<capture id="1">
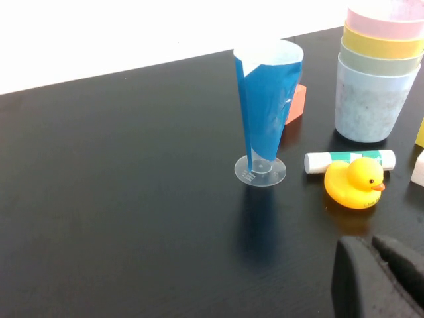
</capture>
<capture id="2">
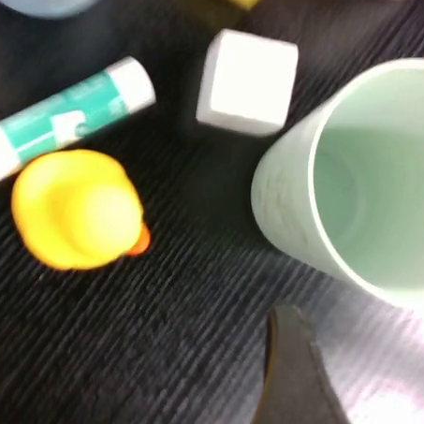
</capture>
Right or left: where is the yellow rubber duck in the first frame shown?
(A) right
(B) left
(A) right

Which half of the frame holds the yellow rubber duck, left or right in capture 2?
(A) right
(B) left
(B) left

